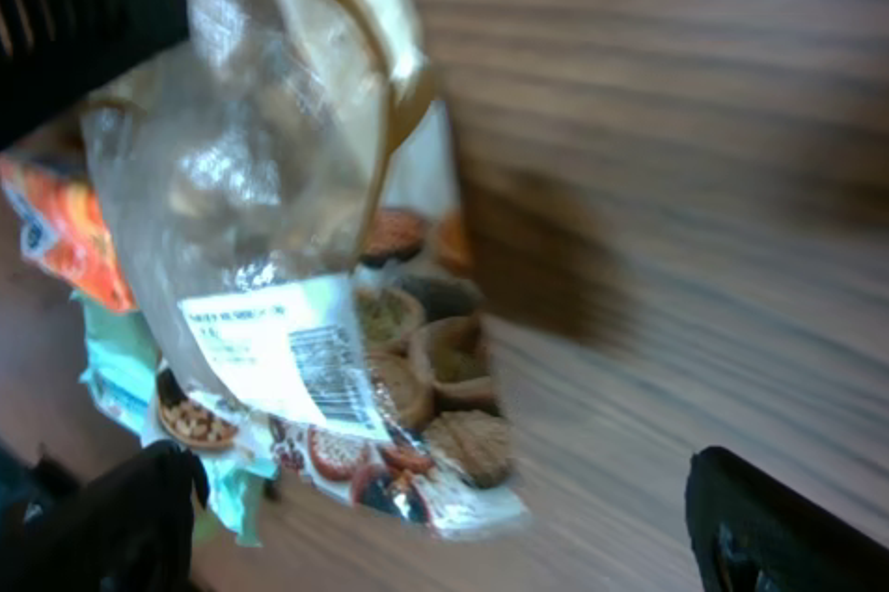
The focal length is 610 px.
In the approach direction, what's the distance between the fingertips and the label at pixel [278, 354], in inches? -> 2.4in.
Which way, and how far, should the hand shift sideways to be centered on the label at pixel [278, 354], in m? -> Left 0.047m.
